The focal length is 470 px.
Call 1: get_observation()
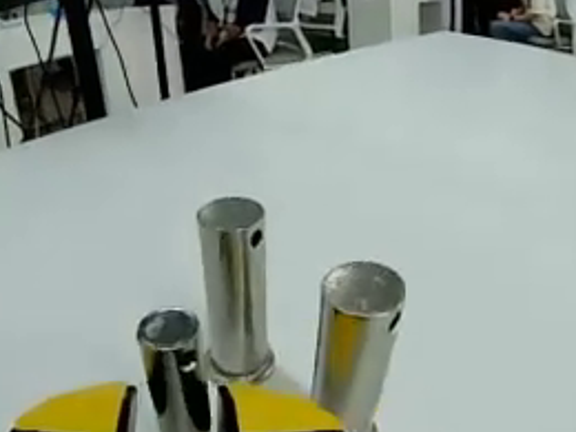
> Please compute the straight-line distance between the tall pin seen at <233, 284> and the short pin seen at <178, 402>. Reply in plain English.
The real-world distance between the tall pin seen at <233, 284> and the short pin seen at <178, 402> is approximately 4.4 centimeters.
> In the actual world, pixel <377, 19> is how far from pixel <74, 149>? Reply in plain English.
Taking depth into account, pixel <377, 19> and pixel <74, 149> are 311.1 centimeters apart.
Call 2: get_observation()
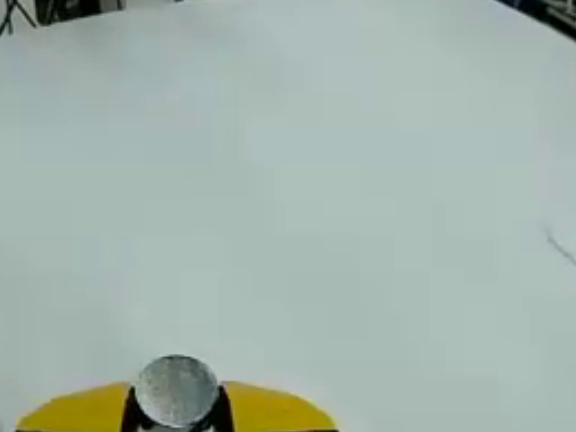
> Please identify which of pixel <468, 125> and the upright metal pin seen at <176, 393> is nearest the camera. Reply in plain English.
When pixel <468, 125> and the upright metal pin seen at <176, 393> are compared by distance to the camera, the closer is the upright metal pin seen at <176, 393>.
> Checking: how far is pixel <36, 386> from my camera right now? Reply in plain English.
Measured from the camera, pixel <36, 386> is 15.4 centimeters away.
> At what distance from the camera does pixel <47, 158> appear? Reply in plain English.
The estimated depth of pixel <47, 158> from the camera is 25.4 centimeters.
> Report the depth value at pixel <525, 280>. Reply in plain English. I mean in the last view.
Looking through the camera, pixel <525, 280> is about 24.8 centimeters away.
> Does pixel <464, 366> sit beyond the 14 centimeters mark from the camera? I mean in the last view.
yes
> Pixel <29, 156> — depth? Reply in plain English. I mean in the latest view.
From where the picture was taken, pixel <29, 156> is about 25.3 centimeters away.
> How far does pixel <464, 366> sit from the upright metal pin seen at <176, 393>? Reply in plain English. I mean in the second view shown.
The segment joining the upright metal pin seen at <176, 393> and pixel <464, 366> has a length of 14.7 centimeters.
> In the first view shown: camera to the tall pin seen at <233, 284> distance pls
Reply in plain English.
Along the camera's viewing axis, the tall pin seen at <233, 284> is 13.6 centimeters out.
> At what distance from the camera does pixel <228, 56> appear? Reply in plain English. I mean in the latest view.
Pixel <228, 56> is at a depth of 39.4 centimeters.
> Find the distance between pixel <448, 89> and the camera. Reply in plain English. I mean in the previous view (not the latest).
The distance from the camera to pixel <448, 89> is 50.0 centimeters.
